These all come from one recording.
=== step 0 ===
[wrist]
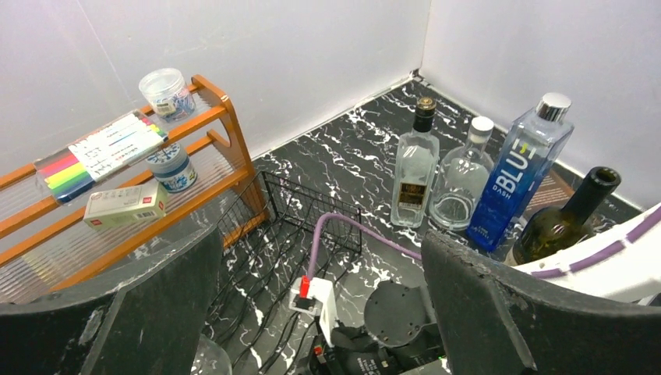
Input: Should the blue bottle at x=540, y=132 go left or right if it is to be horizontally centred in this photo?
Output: left
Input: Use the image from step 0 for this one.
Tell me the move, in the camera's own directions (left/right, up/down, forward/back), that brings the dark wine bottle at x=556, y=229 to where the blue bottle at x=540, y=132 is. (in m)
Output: left by 0.012 m / up by 0.125 m / forward by 0.013 m
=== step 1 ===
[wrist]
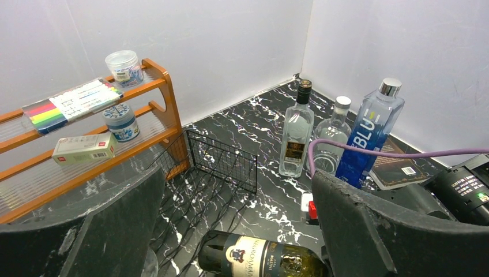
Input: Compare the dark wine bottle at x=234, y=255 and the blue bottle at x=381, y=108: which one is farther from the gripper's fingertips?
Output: the blue bottle
